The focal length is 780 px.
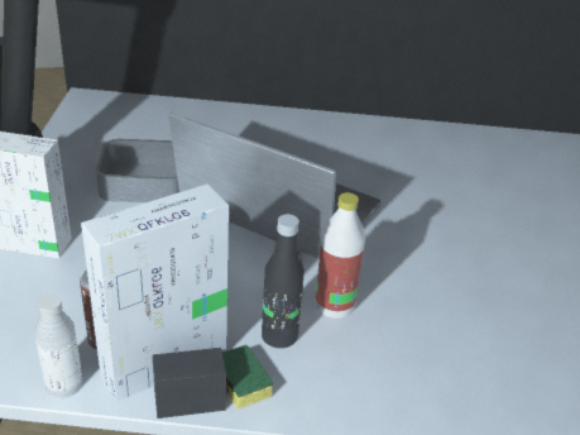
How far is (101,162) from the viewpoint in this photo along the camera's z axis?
1539 millimetres

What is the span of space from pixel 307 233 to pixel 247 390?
364 millimetres

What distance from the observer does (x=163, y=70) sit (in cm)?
184.8

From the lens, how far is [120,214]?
1.014 meters

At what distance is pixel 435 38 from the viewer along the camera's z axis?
175.1 centimetres

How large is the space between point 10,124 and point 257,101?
66.8 cm

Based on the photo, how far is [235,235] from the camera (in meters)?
1.463

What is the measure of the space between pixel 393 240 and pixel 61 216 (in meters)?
0.610

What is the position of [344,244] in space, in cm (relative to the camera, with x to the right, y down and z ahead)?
(8.4, 4.2, 120.9)

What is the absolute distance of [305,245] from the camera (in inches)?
55.89

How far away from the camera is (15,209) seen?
1.328m

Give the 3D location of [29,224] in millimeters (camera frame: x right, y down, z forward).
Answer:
(-450, 12, 1343)

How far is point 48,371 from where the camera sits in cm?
109.5

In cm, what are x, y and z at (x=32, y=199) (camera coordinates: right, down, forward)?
(-43.3, -3.1, 130.9)

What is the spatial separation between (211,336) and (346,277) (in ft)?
0.782

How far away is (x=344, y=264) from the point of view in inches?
48.50

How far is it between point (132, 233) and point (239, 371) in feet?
0.963
